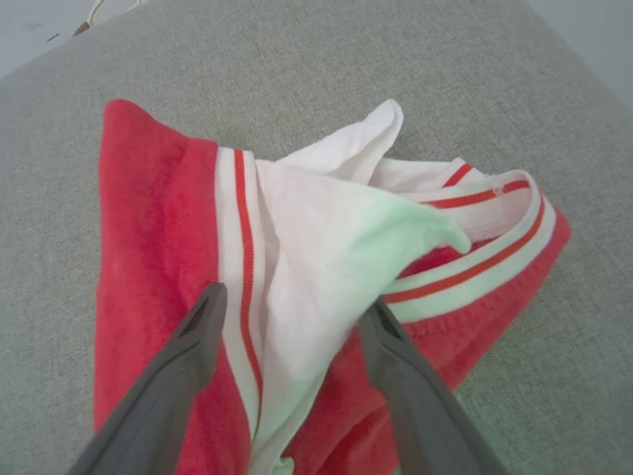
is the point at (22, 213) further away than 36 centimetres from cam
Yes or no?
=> no
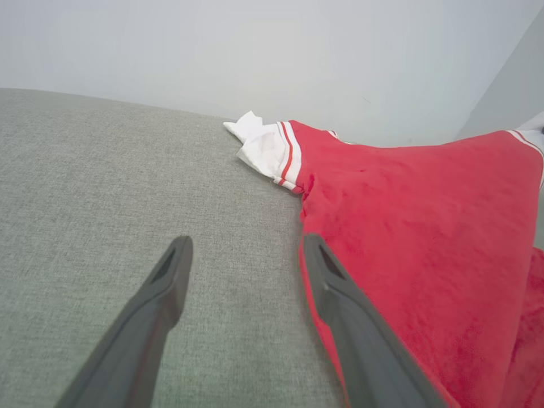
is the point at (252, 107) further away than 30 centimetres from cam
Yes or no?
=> yes
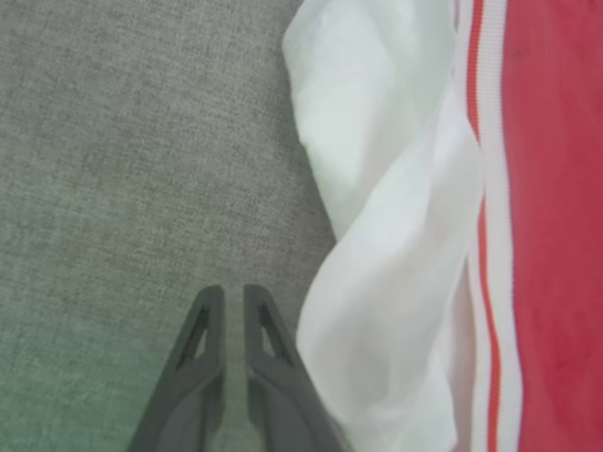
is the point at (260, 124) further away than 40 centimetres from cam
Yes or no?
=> no
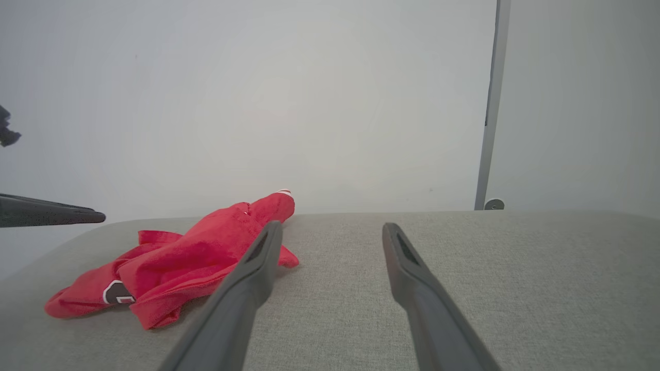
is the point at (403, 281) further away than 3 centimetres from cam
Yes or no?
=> yes
